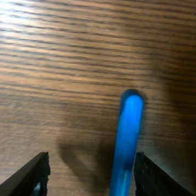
You're looking through the wrist camera. How would you move to aim straight at the blue razor at 129,131? Round it. Use a full sentence. Answer: The horizontal and vertical correction to target the blue razor at 129,131 is 2 centimeters to the right and 2 centimeters up.
From where this photo was taken, how far away is the blue razor at 129,131? Round it. Use a full sentence. Answer: The blue razor at 129,131 lies at roughly 9 centimeters from the camera.
